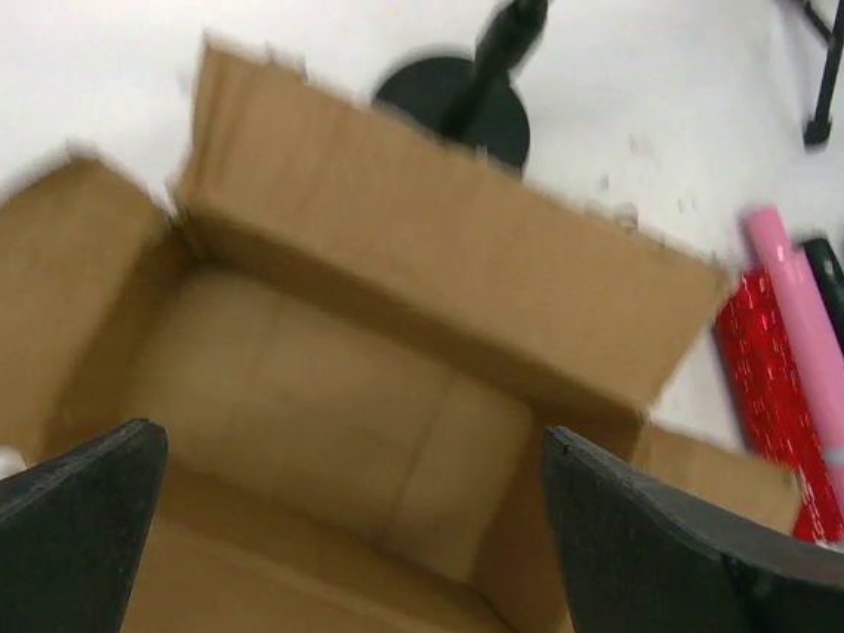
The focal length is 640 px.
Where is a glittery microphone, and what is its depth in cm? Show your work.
Pixel: (751, 334)
Edge pixels: (743, 421), (805, 403)
Apparent size = √((805 − 743)² + (421 − 403)²) = 65 px
Actual size ≈ 4.0 cm
Depth = focal length × actual size / apparent size = 640 × 4.0 / 65 = 39.4 cm
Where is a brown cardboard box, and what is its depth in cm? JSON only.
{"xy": [359, 421], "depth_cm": 40.8}
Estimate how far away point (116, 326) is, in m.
0.29
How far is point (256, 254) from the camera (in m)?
0.32
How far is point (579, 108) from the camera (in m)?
0.43
